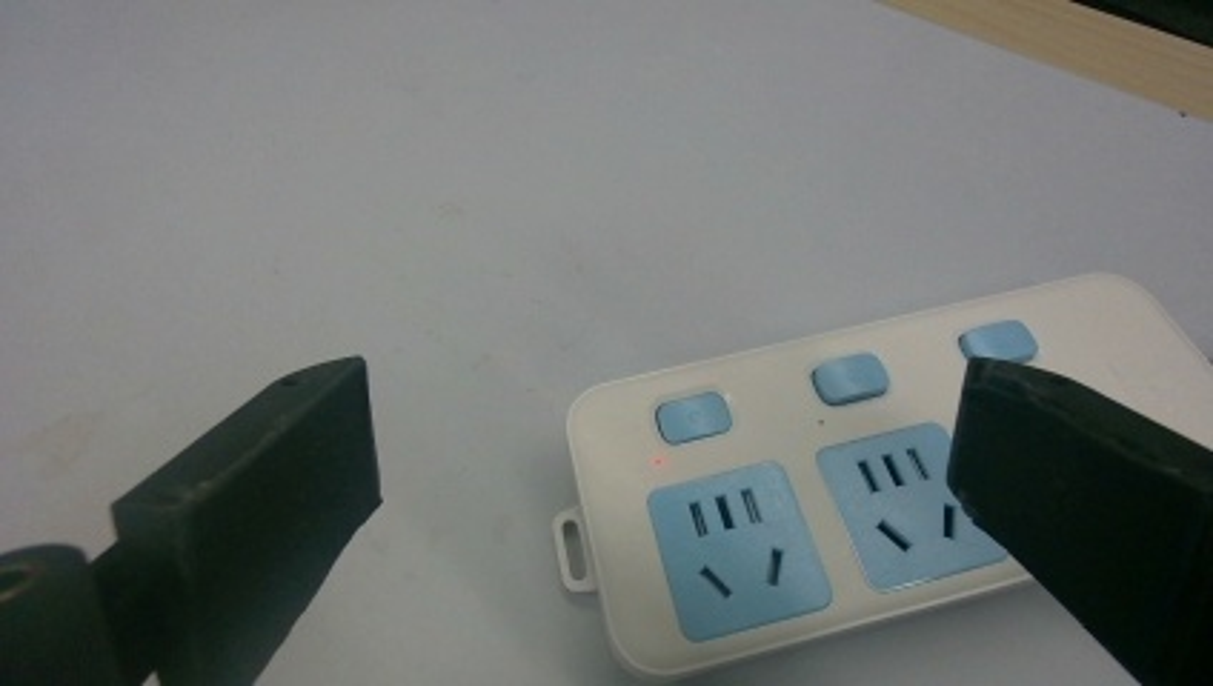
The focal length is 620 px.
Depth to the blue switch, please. Roughly 15.7 centimeters
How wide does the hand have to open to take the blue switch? Roughly 1.2 centimeters
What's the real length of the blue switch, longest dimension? Roughly 1.8 centimeters
